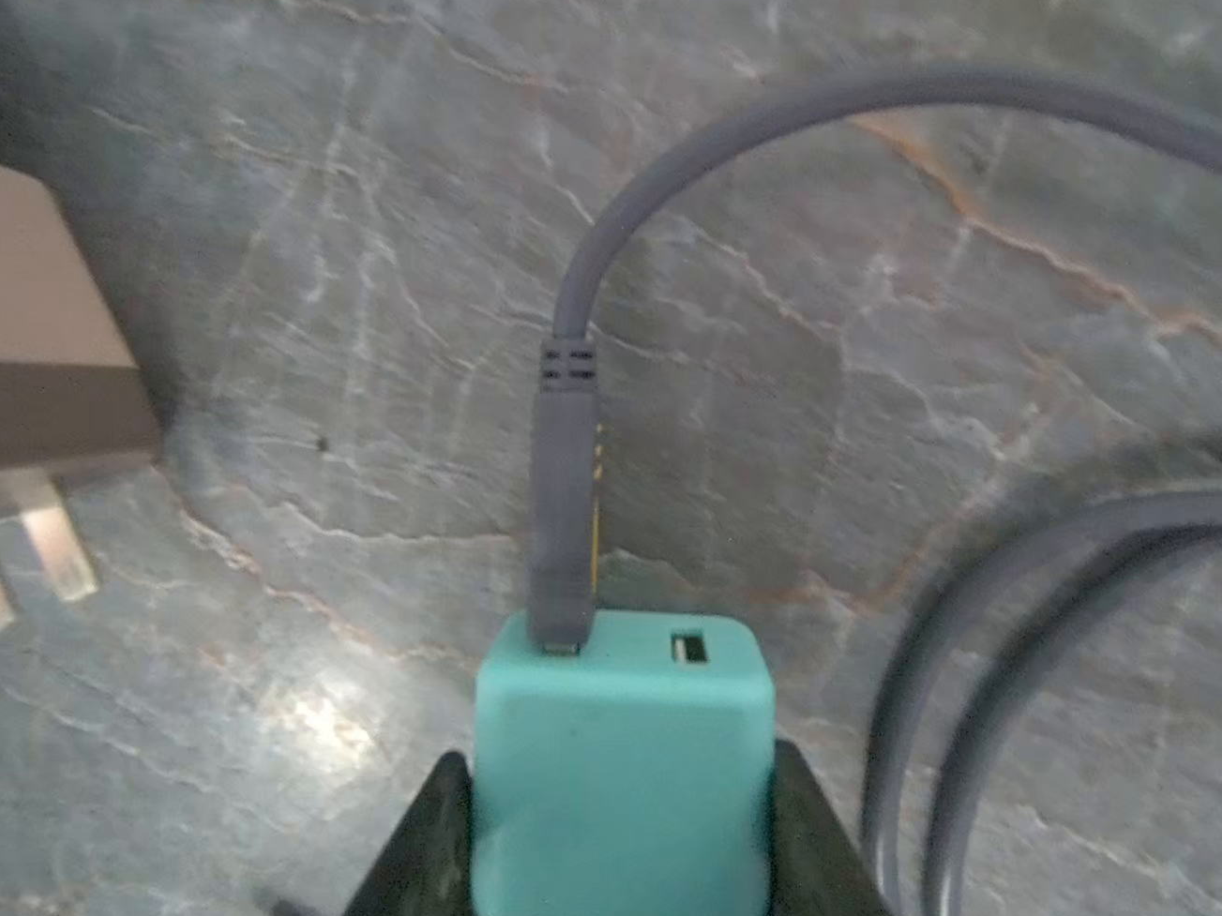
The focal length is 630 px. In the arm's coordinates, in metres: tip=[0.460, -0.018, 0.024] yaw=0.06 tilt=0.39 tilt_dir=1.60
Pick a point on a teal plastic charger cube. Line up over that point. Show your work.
Teal plastic charger cube: at (625, 768)
Going straight down, the gripper lands at: (609, 792)
Gap right in the image ≈ 0.002 m
Gap up in the image ≈ 0.013 m
Image right, in the arm's axes = (cos(yaw), sin(yaw)) = (cos(0.06), sin(0.06)) = (0.998, 0.060)
Image up, in the arm's axes = (-sin(yaw), cos(yaw)) = (-0.060, 0.998)
Move = gap right * image right + gap up * image up = 0.002 * (0.998, 0.060) + 0.013 * (-0.060, 0.998) = (0.001, 0.013) m
New position = tip + move = (0.460, -0.018) + (0.001, 0.013) = (0.461, -0.005) m
Length of the move = sqrt(0.001^2 + 0.013^2) = 0.013 m
Lined up already (within 0.02 m)? 0.013 < 0.02, so yes
